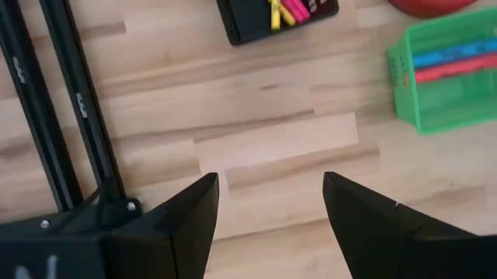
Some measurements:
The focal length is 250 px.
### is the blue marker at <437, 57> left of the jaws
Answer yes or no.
No

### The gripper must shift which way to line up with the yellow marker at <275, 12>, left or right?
Hmm, right.

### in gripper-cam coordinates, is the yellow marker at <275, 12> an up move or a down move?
Up.

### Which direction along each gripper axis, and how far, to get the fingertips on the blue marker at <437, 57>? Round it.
The gripper should go 21 cm to the right, 5 cm up and 21 cm forward.

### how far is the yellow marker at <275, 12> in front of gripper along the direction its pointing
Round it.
About 22 cm, forward only.

